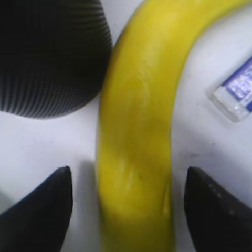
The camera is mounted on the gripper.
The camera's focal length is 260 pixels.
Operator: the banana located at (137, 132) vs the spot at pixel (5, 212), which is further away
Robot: I think the banana located at (137, 132).
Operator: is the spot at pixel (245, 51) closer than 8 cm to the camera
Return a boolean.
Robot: False
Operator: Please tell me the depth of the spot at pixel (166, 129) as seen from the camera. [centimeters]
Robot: Approximately 11.3 cm.
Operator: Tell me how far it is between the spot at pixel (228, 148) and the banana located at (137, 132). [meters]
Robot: Roughly 0.059 m in a straight line.
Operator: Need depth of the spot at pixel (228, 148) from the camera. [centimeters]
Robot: Somewhere near 13.8 cm.
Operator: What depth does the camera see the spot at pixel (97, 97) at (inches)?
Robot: It's roughly 5.6 in from the lens.
